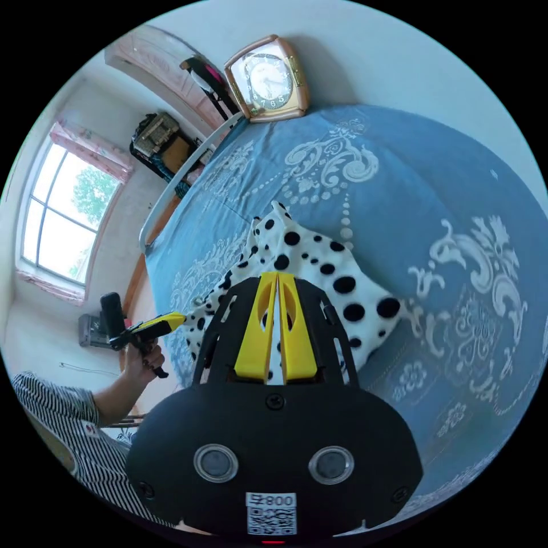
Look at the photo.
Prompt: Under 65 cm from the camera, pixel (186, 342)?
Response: yes

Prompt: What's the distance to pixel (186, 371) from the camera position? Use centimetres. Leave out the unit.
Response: 35.9

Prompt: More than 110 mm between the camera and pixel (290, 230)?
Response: yes

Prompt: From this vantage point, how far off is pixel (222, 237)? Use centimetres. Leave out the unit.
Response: 43.2

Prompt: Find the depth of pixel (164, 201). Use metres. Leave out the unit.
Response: 0.675

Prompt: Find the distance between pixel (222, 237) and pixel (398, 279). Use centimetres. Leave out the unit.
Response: 42.5

